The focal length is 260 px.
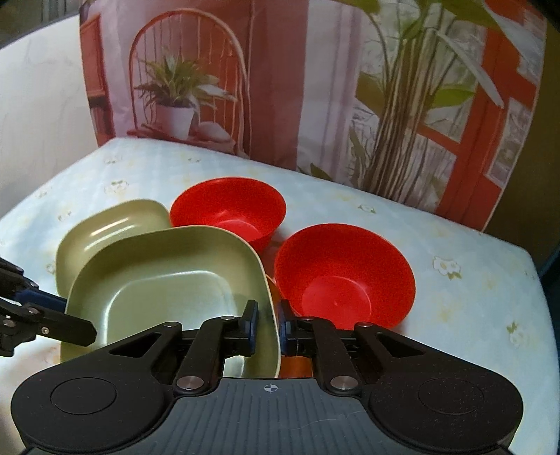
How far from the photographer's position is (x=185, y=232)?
0.592 feet

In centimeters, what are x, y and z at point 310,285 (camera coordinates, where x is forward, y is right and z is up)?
(24.4, 4.0, -3.8)

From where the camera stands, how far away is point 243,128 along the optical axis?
19.99 inches

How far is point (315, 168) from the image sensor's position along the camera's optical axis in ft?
1.59

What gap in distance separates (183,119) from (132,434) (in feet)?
2.13

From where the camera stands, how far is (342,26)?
0.29 m

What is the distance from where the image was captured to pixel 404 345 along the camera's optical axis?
0.07 meters

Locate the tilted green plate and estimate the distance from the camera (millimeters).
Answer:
[182,291], 180 millimeters

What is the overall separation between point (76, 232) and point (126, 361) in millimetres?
268

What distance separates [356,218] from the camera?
1.093 feet

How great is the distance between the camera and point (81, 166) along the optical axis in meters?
0.45

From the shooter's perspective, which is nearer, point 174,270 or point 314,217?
point 174,270

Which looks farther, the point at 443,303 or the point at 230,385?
the point at 443,303

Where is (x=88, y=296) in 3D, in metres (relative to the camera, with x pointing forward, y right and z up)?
(0.155, -0.130, -0.037)

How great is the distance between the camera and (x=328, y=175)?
48.0cm

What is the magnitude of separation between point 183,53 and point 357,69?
375 millimetres

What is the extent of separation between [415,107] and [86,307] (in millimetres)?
467

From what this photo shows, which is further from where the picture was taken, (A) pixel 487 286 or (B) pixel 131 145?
(B) pixel 131 145
